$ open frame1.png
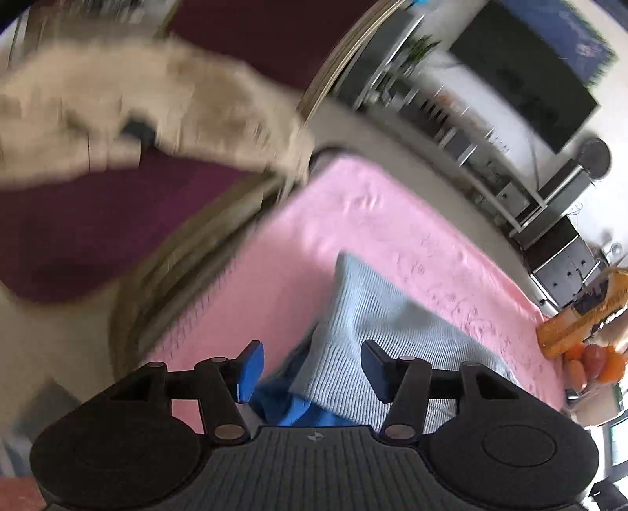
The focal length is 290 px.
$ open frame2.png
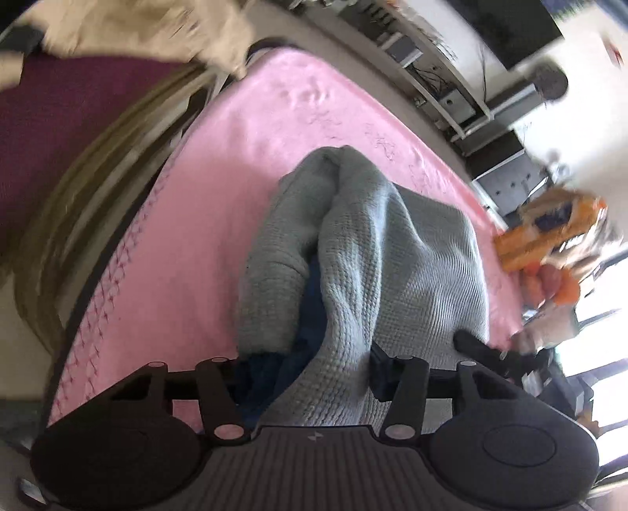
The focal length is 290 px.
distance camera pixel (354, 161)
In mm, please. 166 millimeters
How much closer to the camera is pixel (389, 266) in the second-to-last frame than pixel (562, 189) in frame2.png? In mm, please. 887 millimeters
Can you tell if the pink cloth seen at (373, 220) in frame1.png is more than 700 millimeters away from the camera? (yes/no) no
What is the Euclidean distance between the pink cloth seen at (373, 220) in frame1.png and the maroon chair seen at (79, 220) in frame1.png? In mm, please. 368 millimeters
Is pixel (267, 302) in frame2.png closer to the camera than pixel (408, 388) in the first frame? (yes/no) no
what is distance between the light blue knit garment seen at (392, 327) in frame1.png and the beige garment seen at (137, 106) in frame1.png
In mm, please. 292 millimeters
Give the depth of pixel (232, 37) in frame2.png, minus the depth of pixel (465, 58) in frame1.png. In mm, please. -1322 millimeters
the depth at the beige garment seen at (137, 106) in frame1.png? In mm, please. 176 millimeters
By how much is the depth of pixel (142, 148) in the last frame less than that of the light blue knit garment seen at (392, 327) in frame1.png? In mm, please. 90 millimeters
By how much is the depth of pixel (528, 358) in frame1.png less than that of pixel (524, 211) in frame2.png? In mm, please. 1023 millimeters
